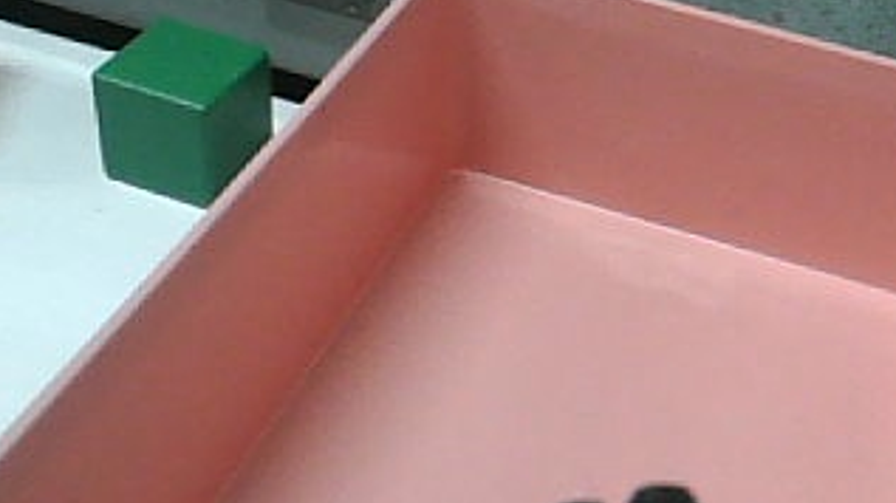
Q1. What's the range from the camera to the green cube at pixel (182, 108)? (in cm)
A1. 52 cm

